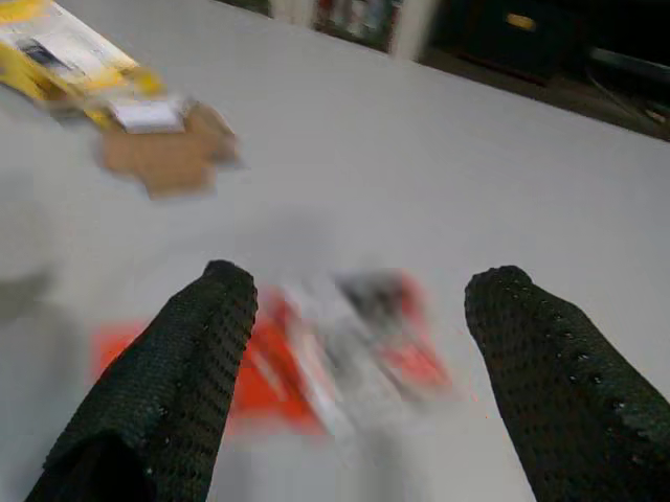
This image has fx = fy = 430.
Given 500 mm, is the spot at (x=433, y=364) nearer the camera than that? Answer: Yes
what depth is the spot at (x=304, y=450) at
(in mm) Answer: 169 mm
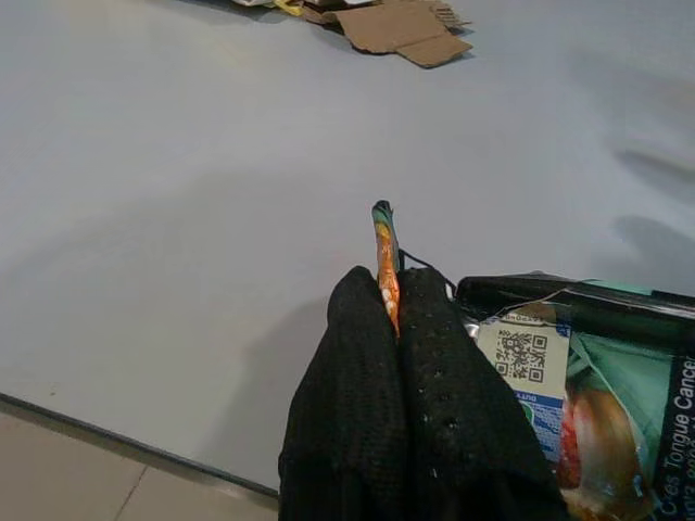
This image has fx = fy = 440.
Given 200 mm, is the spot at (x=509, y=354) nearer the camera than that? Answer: Yes
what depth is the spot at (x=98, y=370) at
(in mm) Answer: 121 mm
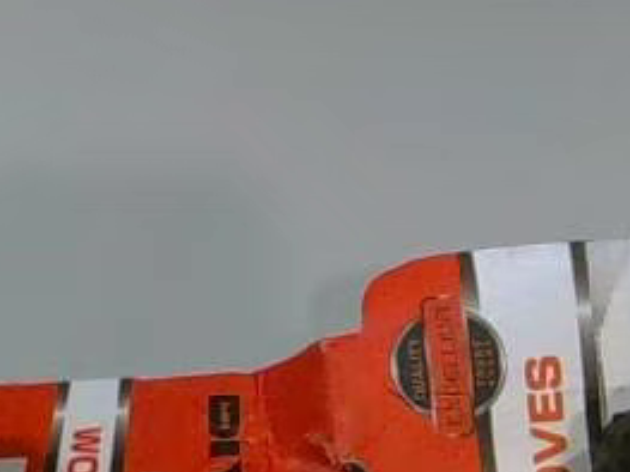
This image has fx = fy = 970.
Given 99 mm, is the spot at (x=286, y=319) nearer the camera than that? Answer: No
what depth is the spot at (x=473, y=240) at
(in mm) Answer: 138 mm
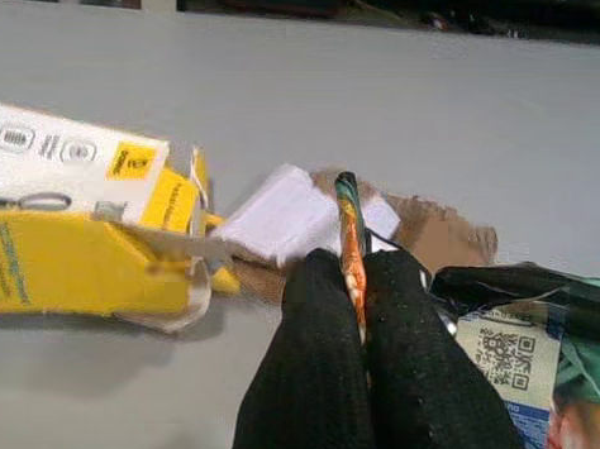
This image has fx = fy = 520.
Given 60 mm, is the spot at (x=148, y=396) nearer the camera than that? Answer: No
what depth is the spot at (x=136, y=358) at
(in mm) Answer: 158 mm
